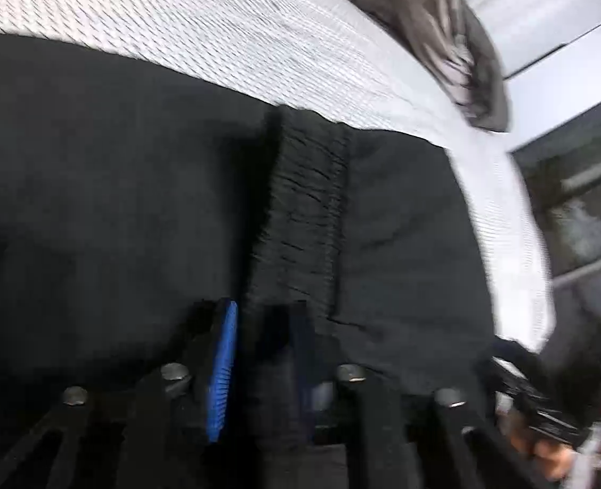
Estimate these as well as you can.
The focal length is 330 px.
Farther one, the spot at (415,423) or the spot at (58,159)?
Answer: the spot at (58,159)
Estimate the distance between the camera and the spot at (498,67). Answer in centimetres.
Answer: 77.4 centimeters
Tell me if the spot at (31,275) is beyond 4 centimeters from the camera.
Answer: yes
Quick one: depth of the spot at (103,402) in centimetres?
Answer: 6.6 centimeters
